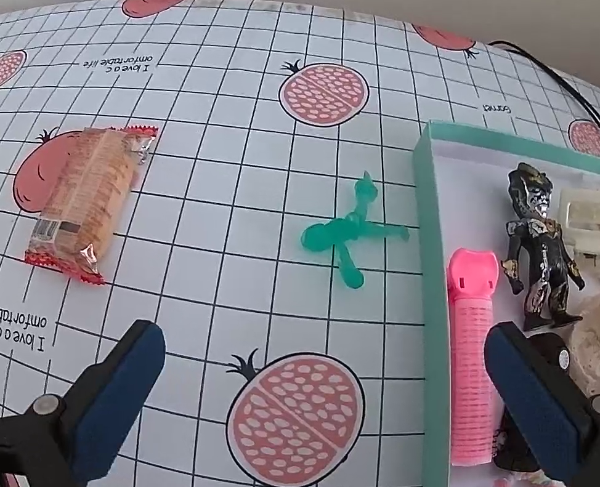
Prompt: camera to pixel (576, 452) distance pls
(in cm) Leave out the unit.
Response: 5.3

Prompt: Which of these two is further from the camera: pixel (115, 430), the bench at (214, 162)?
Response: bench at (214, 162)

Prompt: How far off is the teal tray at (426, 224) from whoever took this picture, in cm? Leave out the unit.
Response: 20.0

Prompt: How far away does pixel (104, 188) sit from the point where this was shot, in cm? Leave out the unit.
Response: 18.5

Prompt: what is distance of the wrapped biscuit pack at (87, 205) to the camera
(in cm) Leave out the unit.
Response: 17.6

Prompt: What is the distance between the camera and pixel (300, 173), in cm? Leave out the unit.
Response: 22.5

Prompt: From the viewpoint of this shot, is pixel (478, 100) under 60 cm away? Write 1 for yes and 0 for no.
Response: 1

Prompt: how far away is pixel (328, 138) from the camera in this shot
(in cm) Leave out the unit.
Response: 23.7

